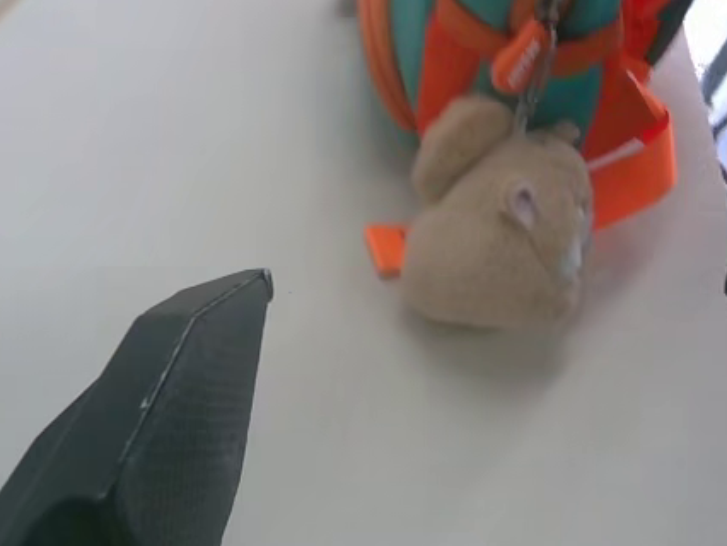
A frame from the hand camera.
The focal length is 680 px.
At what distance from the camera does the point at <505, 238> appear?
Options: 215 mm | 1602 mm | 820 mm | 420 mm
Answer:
215 mm
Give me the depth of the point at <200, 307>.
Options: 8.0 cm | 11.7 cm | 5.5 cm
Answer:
8.0 cm
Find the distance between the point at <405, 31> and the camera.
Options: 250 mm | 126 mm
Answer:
250 mm
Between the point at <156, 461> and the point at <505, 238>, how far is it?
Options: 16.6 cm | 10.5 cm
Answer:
16.6 cm
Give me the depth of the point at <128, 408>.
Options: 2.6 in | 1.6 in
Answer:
2.6 in
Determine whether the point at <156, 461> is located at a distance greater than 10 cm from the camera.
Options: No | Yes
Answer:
No
